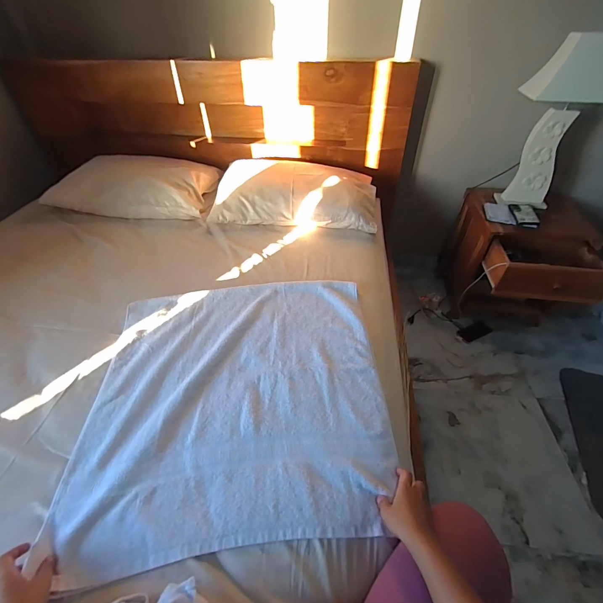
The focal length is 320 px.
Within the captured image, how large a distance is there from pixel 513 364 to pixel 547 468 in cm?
44.8

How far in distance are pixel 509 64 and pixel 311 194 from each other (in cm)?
91.1

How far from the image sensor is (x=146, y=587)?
48.7 centimetres

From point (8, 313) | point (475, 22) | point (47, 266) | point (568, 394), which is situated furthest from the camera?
point (568, 394)

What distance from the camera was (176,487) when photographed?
1.916 ft

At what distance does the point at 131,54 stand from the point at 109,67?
0.396 m

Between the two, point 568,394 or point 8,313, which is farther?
point 568,394

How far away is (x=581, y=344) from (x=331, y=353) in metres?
1.451

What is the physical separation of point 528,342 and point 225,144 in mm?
1732

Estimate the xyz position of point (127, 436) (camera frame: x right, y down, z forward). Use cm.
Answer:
(-35.4, 27.4, 65.2)

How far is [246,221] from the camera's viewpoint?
126.3 cm

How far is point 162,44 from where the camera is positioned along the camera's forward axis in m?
1.609

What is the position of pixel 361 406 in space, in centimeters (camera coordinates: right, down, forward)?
(13.0, 23.1, 70.2)

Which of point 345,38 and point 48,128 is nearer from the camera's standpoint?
point 345,38

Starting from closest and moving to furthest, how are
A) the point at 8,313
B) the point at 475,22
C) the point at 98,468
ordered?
the point at 98,468, the point at 8,313, the point at 475,22

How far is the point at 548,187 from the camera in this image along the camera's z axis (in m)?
1.354

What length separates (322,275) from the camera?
3.452 feet

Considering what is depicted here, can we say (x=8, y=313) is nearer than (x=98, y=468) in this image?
No

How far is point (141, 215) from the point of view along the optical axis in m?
1.292

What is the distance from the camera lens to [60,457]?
0.651 metres

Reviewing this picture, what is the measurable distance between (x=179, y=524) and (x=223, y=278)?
0.682 meters

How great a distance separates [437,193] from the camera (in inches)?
64.46

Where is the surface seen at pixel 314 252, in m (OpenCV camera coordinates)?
(0.047, -0.174, 1.139)
